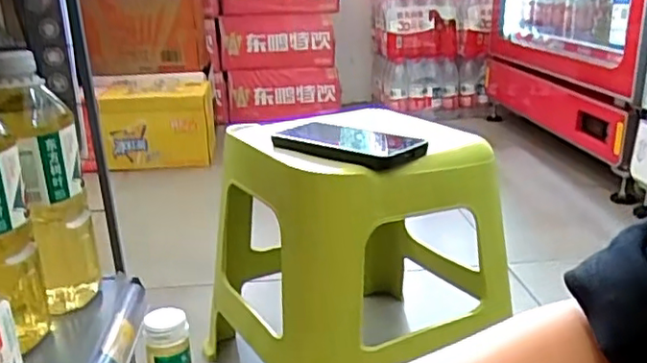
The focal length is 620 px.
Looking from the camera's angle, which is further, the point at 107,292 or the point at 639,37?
the point at 639,37

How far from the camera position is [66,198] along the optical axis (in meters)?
0.640

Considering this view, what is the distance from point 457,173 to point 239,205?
0.855 ft

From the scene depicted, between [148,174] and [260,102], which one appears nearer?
[148,174]

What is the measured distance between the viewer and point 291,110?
2039 millimetres

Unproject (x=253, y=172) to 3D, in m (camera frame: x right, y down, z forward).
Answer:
(-0.074, -0.010, 0.663)

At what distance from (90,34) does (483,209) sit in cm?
131.3

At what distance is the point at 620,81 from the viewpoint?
1.326 meters

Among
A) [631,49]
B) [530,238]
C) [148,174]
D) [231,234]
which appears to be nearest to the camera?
[231,234]

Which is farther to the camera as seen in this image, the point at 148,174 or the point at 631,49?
the point at 148,174

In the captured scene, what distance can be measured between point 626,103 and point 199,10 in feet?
3.552

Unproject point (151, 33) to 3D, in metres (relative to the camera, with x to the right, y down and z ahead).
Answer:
(-0.437, -0.376, 1.587)

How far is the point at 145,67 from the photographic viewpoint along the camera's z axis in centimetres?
173.0

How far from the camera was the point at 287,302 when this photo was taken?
645 millimetres

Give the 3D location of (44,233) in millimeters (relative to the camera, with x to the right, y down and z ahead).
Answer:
(-290, 54, 647)

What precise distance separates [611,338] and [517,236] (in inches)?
36.51

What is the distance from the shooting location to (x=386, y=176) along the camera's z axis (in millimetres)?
611

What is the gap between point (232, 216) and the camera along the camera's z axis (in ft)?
2.462

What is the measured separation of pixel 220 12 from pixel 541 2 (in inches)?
37.87

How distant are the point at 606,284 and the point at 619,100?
3.830 feet

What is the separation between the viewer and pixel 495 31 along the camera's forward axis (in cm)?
206.9

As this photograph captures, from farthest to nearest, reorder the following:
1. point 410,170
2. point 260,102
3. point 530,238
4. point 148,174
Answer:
1. point 260,102
2. point 148,174
3. point 530,238
4. point 410,170

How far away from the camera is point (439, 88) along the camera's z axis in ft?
6.734
